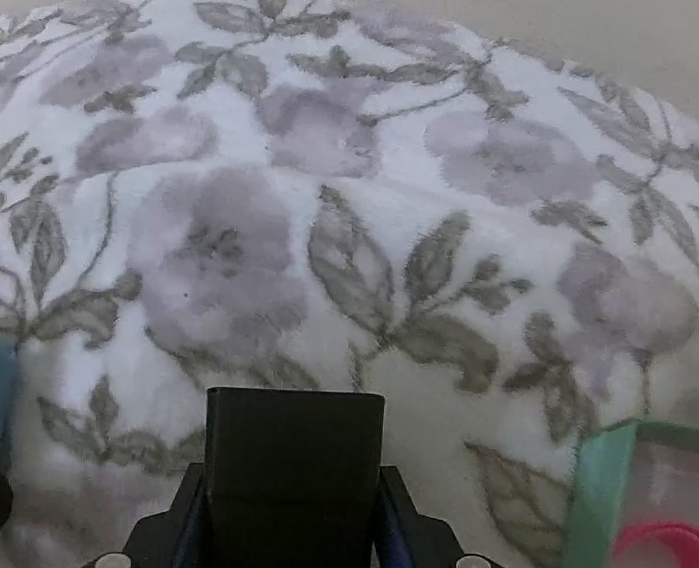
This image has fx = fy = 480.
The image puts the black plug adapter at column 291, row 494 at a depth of 96 mm.
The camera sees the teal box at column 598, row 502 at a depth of 110 mm.
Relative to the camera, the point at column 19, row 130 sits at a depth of 199 mm.
